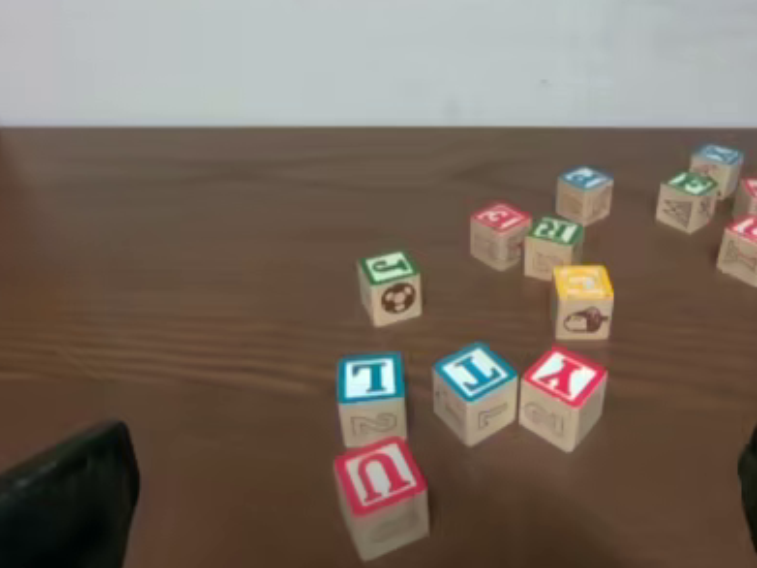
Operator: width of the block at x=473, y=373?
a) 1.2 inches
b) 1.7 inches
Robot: b
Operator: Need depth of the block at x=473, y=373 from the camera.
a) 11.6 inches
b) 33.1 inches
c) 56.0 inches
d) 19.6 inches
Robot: a
